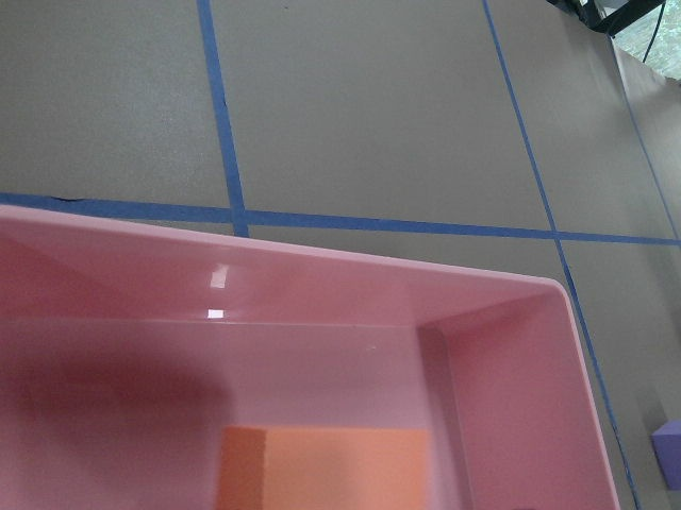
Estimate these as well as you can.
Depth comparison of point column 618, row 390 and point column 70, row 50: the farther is point column 618, row 390.
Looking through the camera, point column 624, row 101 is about 84 centimeters away.
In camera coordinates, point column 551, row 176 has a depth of 59 centimeters.
